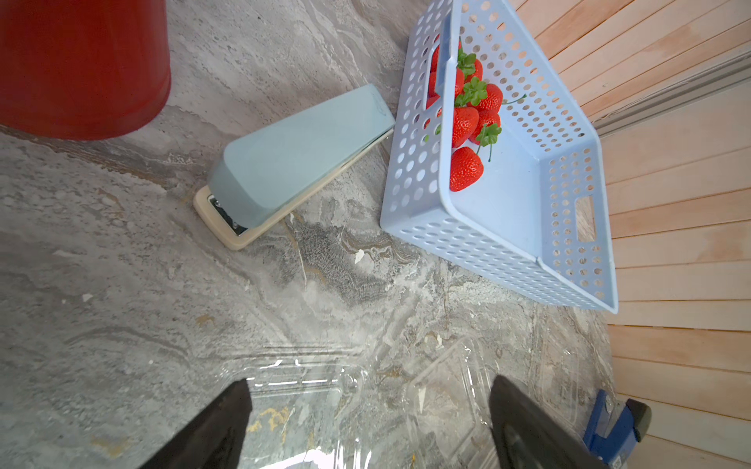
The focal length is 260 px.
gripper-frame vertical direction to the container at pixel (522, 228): Down
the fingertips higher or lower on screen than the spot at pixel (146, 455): Higher
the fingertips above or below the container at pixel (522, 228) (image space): Below
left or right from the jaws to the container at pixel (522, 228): Right
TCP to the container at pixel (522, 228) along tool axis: 28.4 centimetres
